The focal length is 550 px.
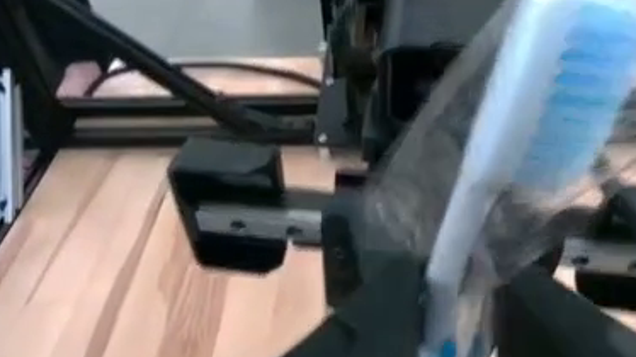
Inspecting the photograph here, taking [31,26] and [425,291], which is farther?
[31,26]

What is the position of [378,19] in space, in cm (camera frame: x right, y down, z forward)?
(3.2, -8.3, 28.7)

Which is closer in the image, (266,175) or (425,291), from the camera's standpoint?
(425,291)

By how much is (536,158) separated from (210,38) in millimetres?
2375

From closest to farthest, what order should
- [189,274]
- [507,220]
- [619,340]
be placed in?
[619,340]
[507,220]
[189,274]

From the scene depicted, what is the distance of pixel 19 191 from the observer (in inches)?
24.50

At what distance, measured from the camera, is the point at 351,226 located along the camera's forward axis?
0.563 ft

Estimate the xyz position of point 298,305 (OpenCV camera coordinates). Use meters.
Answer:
(-0.016, 0.112, 0.496)

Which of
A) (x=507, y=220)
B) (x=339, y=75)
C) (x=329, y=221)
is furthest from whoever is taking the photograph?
(x=339, y=75)

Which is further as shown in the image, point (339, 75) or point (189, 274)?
point (339, 75)

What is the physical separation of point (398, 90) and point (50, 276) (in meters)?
0.484

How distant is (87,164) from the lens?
26.06 inches

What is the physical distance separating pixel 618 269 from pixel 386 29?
118 millimetres

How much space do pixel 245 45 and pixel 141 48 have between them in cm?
175.0

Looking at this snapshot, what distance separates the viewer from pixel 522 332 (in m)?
0.079

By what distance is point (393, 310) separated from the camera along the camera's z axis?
7.7 cm

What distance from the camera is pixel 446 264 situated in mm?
91

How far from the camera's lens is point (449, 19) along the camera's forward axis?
6.01 inches

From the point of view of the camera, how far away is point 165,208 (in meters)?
0.598

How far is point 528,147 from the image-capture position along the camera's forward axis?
79mm

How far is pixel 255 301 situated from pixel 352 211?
0.352 meters

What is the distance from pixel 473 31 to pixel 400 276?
89mm

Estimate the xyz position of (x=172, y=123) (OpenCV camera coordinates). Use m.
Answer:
(-0.166, -0.065, 0.677)
